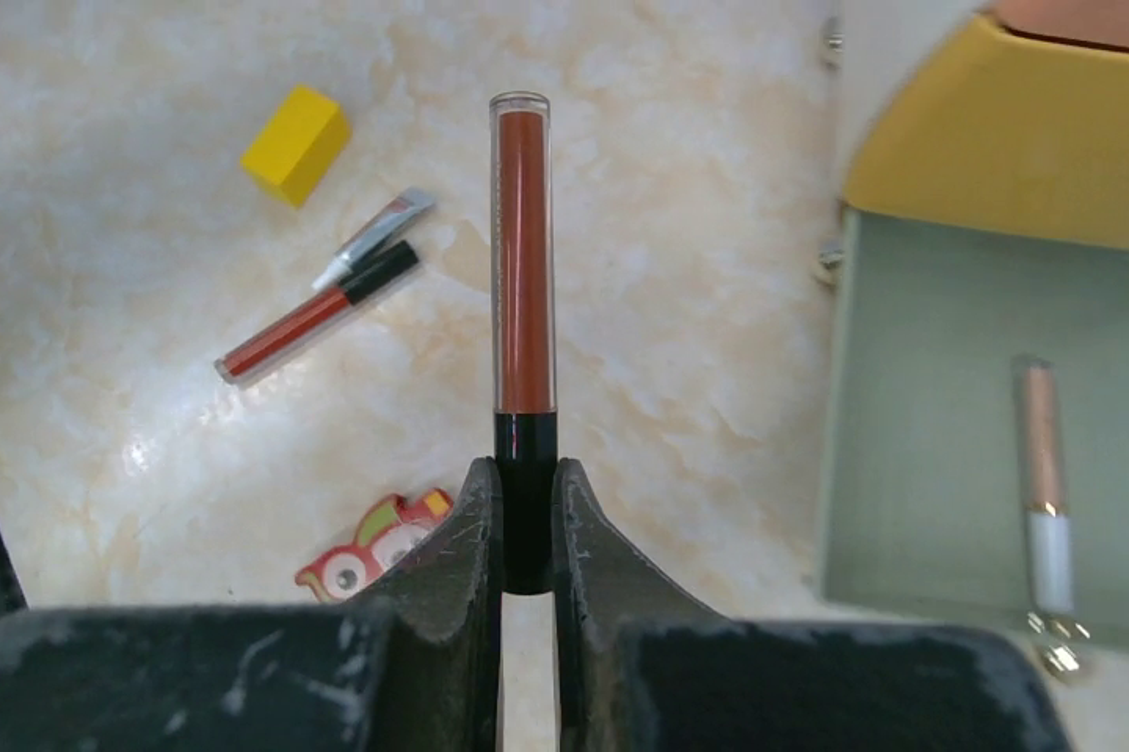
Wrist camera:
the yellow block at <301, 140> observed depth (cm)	31.7
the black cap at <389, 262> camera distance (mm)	318
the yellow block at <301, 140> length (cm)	5.4
